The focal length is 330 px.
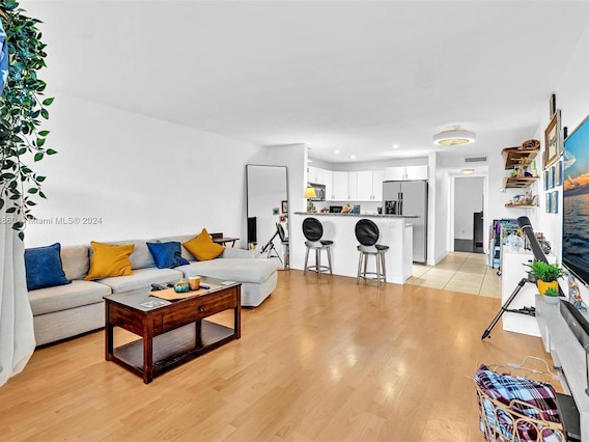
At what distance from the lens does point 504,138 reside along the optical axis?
18.6 ft

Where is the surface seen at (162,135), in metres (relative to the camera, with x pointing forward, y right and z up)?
(4.93, -1.97, 1.28)

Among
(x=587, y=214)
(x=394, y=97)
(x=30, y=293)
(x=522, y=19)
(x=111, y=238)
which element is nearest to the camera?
(x=587, y=214)

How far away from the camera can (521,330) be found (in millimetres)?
3295

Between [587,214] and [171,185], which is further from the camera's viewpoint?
[171,185]

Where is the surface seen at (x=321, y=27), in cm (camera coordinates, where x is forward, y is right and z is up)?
(227, 19, 134)

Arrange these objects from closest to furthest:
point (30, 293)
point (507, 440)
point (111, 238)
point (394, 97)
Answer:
1. point (507, 440)
2. point (30, 293)
3. point (394, 97)
4. point (111, 238)

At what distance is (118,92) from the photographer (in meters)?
3.72

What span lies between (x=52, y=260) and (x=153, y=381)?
1.86 meters

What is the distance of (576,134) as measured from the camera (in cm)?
201

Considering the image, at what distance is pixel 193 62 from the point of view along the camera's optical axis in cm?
288

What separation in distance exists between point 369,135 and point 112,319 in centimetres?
461

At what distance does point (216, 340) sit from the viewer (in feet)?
9.95

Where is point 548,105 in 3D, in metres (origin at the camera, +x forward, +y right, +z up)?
(3.79, 2.98, 1.36)

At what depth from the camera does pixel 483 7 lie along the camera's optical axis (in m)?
2.01

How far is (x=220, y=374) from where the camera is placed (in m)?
2.51

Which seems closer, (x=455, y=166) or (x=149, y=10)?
(x=149, y=10)

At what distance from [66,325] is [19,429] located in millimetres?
1330

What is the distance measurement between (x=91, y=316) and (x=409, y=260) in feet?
15.4

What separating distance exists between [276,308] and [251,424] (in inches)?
84.5

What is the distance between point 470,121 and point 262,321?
3.94m

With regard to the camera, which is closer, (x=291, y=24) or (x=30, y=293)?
(x=291, y=24)

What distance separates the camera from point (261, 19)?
219 cm
